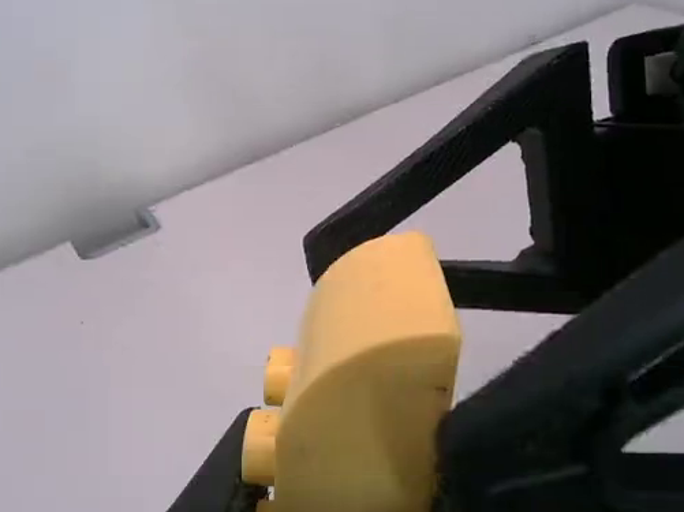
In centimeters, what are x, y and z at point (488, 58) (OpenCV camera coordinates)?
(18.3, -24.9, 66.4)

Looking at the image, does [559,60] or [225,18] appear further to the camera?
[225,18]

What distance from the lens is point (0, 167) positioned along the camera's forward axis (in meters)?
0.377

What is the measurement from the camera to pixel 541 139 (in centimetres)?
12.4

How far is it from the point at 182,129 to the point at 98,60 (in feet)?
0.298

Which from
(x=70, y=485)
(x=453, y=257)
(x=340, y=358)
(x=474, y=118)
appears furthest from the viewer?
(x=453, y=257)

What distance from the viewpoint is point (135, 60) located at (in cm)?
39.5

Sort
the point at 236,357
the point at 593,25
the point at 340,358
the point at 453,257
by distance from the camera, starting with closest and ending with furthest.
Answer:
the point at 340,358
the point at 236,357
the point at 453,257
the point at 593,25

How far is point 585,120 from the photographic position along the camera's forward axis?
5.00 inches

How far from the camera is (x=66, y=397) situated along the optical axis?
1.056 ft

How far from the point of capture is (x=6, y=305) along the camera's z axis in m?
0.372

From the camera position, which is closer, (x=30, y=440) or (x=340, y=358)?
(x=340, y=358)

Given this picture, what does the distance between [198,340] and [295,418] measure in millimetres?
306

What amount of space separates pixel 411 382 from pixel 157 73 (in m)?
0.414

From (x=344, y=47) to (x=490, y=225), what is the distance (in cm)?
22.7

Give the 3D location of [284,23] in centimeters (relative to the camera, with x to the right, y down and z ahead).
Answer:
(-5.0, -20.2, 45.5)

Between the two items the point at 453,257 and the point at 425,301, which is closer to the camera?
the point at 425,301

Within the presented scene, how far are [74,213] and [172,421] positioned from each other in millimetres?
216

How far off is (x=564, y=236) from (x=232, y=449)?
9.7cm

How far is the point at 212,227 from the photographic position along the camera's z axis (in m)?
0.433

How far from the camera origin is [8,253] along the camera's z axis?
41.5 cm

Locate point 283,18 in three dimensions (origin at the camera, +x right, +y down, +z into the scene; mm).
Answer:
(-51, -205, 453)

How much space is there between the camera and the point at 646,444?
1.019ft
